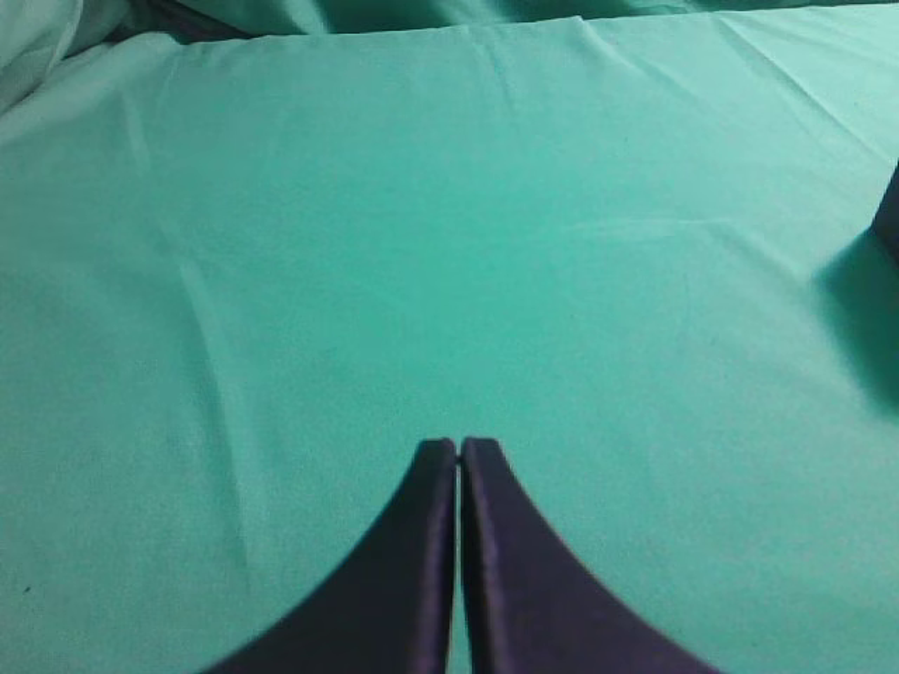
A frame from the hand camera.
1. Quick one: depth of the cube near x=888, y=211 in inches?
14.3 in.
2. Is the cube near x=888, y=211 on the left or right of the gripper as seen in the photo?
Right.
